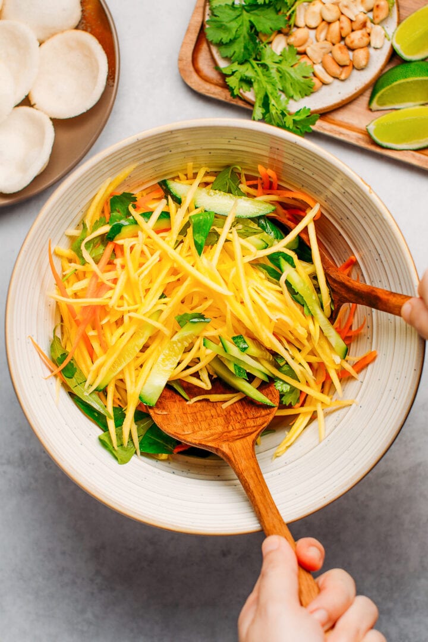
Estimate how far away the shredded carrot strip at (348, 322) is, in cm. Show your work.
Edges: (352, 304), (343, 340)
Physical span across the line of sight ≈ 2.5 cm
Span in pixels = √((352 - 343)² + (340 - 304)²) = 37 px
Focal length ≈ 1100 px
Depth = focal length · physical span / span in pixels = 1100 · 2.5 / 37 = 74.3 cm
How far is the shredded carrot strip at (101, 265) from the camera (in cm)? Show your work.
Edges: (112, 242), (93, 297)
Physical span across the line of sight ≈ 3.8 cm
Span in pixels = √((112 - 93)² + (297 - 242)²) = 58 px
Depth = focal length · physical span / span in pixels = 1100 · 3.8 / 58 = 72.1 cm
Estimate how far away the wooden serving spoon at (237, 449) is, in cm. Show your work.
Edges: (160, 395), (318, 591)
Physical span across the line of sight ≈ 16.6 cm
Span in pixels = √((318 - 160)² + (591 - 395)²) = 252 px
Depth = focal length · physical span / span in pixels = 1100 · 16.6 / 252 = 72.5 cm
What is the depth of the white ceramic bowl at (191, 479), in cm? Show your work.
Edges: (5, 346), (424, 346)
Physical span across the line of sight ≈ 27.3 cm
Span in pixels = 424 - 5 = 419 px
Depth = focal length · physical span / span in pixels = 1100 · 27.3 / 419 = 71.7 cm
